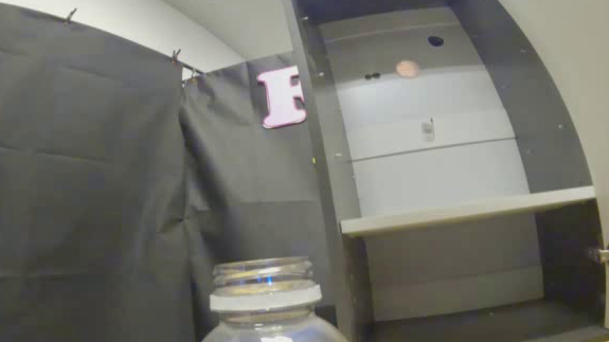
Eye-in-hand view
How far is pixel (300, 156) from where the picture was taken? roughly 117.5 centimetres
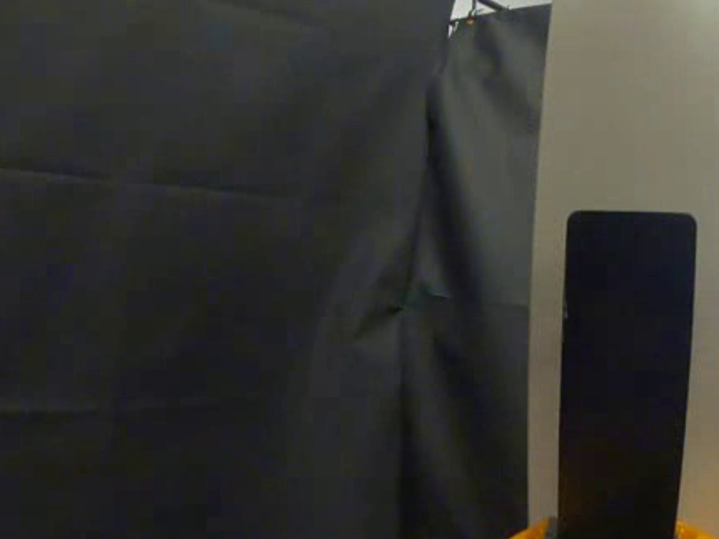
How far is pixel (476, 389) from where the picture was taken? roughly 81.8 centimetres
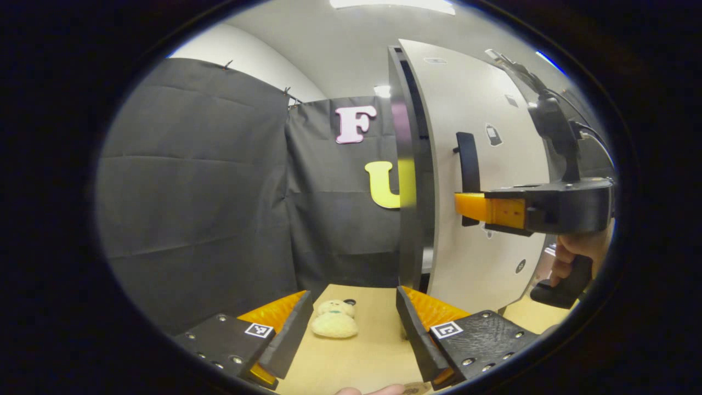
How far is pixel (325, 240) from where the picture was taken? roughly 109.3 centimetres
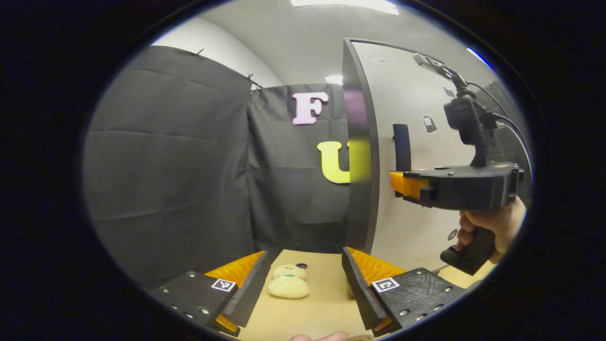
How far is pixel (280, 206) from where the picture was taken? roughly 108.3 centimetres
